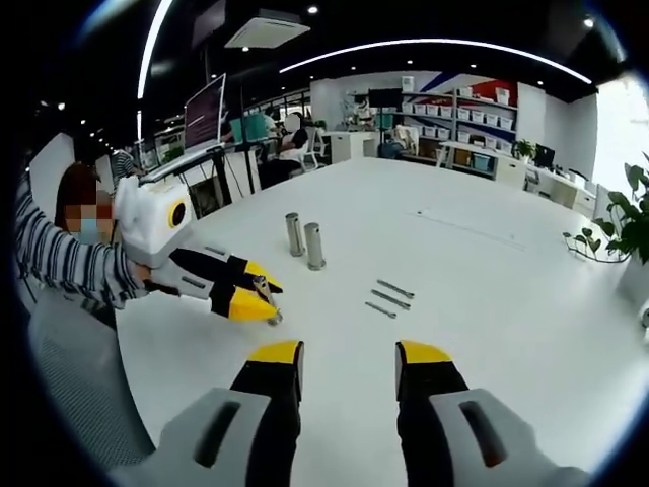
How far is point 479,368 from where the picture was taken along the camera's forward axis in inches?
5.92

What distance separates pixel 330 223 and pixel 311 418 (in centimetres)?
33.5

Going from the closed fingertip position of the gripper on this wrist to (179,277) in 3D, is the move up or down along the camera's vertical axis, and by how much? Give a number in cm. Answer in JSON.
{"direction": "up", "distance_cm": 3.5}

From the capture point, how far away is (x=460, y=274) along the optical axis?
269 millimetres

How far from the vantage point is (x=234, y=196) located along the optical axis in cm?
187.3

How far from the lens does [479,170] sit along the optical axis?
3.383m

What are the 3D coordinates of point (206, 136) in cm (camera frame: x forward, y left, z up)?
(53.0, 42.4, 36.0)

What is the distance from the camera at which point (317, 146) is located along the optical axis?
10.982 feet

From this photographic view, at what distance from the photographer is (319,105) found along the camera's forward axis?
188.40 inches

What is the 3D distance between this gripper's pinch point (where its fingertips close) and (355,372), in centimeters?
6.7

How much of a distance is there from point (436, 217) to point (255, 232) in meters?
0.376

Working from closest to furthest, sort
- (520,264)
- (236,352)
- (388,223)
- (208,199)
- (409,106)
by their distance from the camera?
(236,352), (520,264), (388,223), (208,199), (409,106)

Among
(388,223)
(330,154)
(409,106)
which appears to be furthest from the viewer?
(409,106)

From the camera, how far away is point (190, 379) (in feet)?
0.485

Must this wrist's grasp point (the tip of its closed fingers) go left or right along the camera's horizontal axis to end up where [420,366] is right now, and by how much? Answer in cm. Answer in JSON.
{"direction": "right", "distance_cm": 3.1}

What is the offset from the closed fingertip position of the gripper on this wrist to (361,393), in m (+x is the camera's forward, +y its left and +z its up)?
(0.026, -0.016, -0.061)

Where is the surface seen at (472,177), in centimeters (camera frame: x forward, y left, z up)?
(75.7, -57.8, 30.5)

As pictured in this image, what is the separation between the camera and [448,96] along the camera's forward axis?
3.438 meters

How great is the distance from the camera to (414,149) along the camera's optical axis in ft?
12.584

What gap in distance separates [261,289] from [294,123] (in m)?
2.572

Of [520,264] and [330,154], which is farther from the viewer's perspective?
[330,154]

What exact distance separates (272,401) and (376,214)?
1.365 ft

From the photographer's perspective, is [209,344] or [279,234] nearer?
[209,344]

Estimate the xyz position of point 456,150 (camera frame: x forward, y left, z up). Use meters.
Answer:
(3.767, -2.566, 2.094)

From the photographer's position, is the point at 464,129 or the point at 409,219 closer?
the point at 409,219

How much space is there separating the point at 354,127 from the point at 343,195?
4.270 meters

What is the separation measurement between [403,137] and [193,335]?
4.332m
